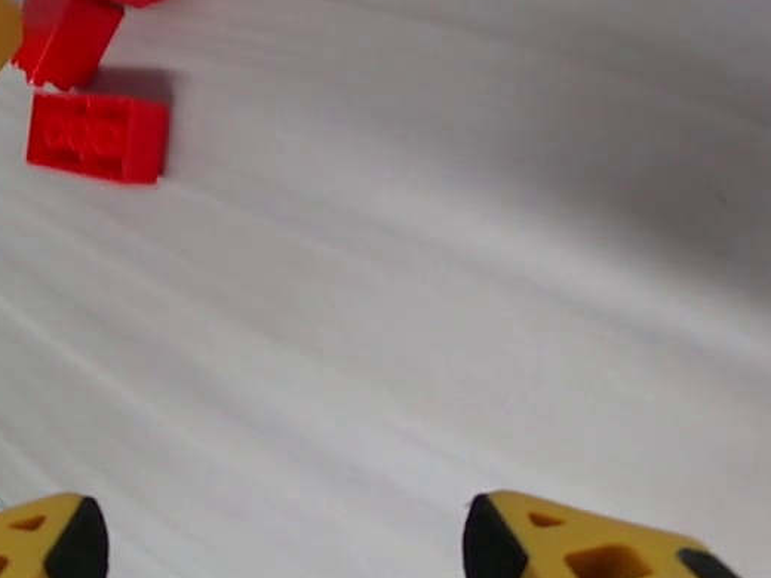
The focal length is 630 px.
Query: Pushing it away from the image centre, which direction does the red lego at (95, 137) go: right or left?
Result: left
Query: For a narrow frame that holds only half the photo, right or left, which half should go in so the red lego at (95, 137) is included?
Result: left
